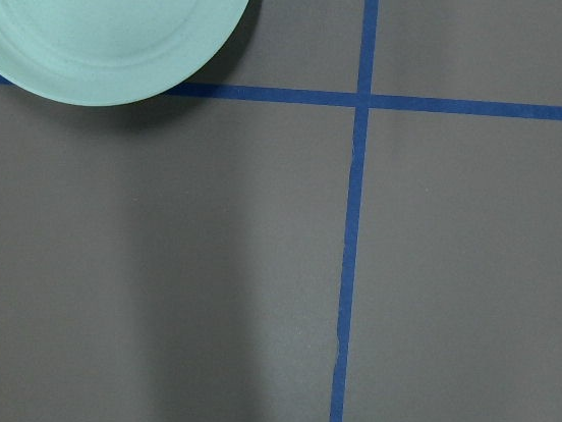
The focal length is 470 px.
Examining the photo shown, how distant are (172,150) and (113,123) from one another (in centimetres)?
4.8

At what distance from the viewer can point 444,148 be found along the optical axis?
349 mm

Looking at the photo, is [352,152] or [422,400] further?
[422,400]

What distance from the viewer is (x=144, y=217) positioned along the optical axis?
366 millimetres

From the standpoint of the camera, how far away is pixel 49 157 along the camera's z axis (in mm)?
363

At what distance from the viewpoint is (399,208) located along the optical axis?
1.171 feet

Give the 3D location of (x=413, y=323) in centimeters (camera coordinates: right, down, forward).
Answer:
(10.5, 8.9, 36.9)

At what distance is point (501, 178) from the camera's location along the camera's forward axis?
13.80 inches

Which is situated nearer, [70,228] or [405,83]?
[405,83]

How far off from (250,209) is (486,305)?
19.8 centimetres

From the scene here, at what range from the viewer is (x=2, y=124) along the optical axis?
1.184 ft

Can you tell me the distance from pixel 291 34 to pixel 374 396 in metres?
0.289

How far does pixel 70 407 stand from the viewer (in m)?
0.391

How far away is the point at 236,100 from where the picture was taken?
0.351 metres

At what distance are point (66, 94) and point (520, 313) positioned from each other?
37.5 cm

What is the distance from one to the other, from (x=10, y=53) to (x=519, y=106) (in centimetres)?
36.8

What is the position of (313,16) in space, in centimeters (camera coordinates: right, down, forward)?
(2.3, -14.2, 34.0)

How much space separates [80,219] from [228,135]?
0.133 m

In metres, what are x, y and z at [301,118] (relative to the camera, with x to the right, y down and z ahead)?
(0.016, -0.069, 0.351)

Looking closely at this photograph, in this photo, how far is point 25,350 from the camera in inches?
15.17
